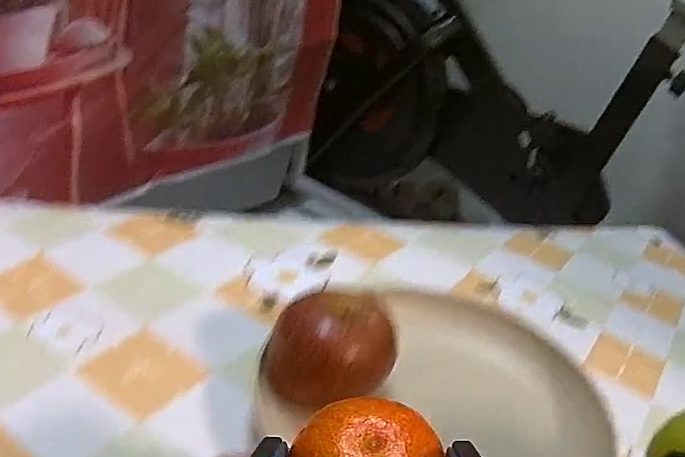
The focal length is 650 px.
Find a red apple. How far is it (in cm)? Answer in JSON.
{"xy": [330, 346], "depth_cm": 30.7}
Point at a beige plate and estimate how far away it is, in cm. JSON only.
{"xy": [479, 374], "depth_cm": 38.3}
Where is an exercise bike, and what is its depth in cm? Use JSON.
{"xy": [393, 108], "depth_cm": 136.4}
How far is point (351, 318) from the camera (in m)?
0.317
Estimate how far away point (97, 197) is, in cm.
98.9
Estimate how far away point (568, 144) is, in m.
1.183
